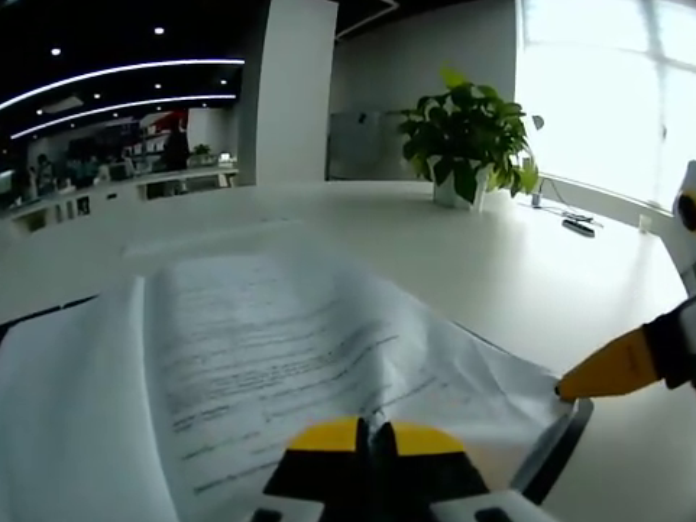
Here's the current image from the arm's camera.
Estimate the distance from the camera to the page seen at (285, 343). Answer in a sentence.

Its depth is about 16.7 centimeters.

For this image, determine the depth of pixel (214, 405). Answer in a sentence.

The camera is 11.7 centimeters from pixel (214, 405).

How far does the camera sit from pixel (204, 315)? Answer in a sentence.

The camera is 18.7 centimeters from pixel (204, 315).

Which one is farther, camera-wise: pixel (569, 190) or pixel (550, 375)? Tell me briefly.

Farther: pixel (569, 190)

Is the camera closer to pixel (531, 78) than to pixel (141, 354)? Write 1 for yes and 0 for no.

0

What depth would a depth sensor at the camera report for pixel (230, 70)? Tell me briefly.

Around 497.3 centimeters.

How far would I have to move to get from pixel (531, 78) to the page seen at (285, 343) in a straight line? Tell me briefly.

Straight line: 259.1 centimeters.

